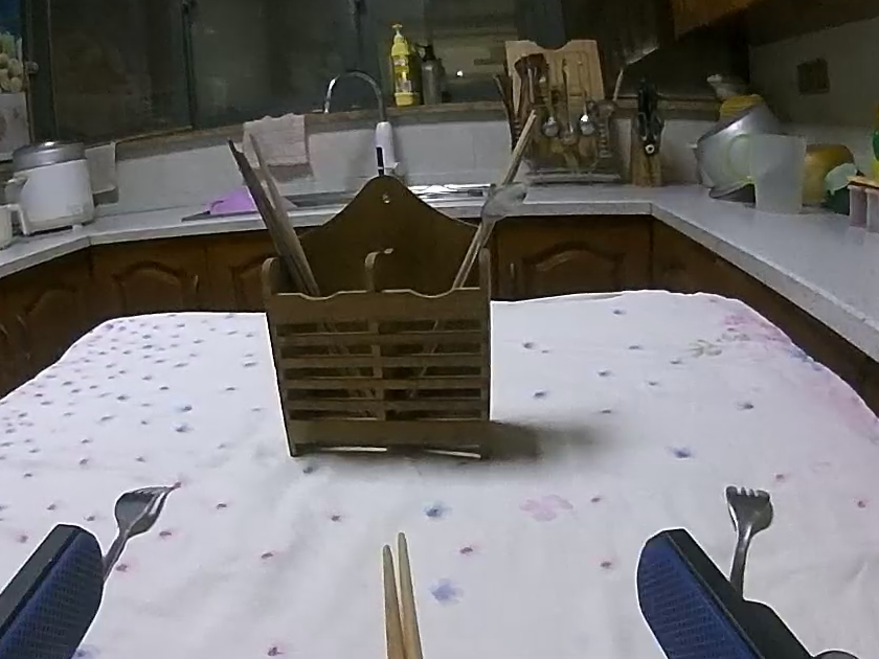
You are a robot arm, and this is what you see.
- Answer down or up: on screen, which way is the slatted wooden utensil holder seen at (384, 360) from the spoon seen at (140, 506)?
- Up
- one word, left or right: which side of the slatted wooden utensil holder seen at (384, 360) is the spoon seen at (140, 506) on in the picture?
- Left
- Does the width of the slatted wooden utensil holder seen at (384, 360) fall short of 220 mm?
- Yep
